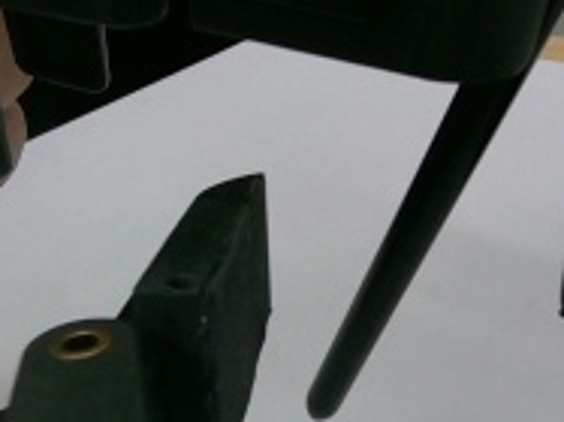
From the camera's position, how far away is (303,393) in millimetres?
233

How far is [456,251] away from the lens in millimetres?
279

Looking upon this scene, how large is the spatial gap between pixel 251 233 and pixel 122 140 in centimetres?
35.7

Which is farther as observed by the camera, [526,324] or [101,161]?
[101,161]

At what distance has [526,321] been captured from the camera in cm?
23.5

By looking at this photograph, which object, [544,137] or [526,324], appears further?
[544,137]

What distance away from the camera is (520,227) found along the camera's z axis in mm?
282

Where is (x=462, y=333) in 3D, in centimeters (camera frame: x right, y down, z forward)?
(6.7, 4.5, 23.8)

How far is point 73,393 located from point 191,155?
0.343 m

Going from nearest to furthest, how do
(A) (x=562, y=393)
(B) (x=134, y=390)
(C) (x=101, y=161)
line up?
(B) (x=134, y=390)
(A) (x=562, y=393)
(C) (x=101, y=161)

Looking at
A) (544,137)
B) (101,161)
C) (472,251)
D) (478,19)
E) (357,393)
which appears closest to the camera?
(478,19)

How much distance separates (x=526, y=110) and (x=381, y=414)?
22.9 centimetres

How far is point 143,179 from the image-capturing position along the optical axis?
0.399 meters

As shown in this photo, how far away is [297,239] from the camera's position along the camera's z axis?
12.31 inches

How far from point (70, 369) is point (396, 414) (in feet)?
0.507

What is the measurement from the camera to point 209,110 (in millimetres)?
469

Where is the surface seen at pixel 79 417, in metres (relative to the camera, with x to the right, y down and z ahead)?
(-0.021, 0.022, 0.074)

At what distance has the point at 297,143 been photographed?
0.398m

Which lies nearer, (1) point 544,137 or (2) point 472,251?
(2) point 472,251

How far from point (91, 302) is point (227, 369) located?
0.222 metres

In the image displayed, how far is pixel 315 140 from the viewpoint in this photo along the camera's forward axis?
39.6 centimetres

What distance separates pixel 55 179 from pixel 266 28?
38.7 centimetres

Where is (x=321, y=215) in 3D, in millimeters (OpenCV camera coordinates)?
(20, 2, 325)
